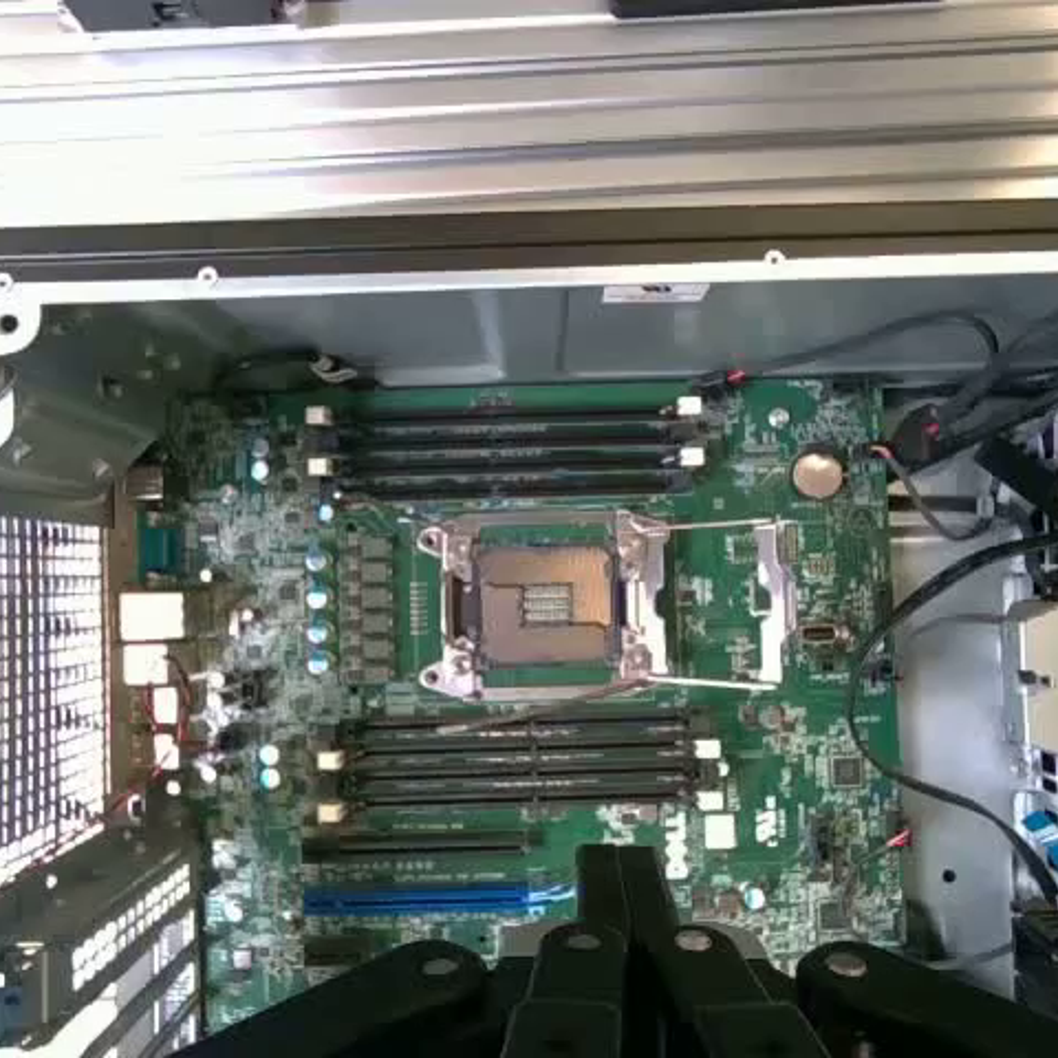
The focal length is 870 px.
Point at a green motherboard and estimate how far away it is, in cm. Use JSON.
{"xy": [530, 622], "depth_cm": 35.6}
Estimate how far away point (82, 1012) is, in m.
0.264
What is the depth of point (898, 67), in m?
0.388
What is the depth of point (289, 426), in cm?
36.0
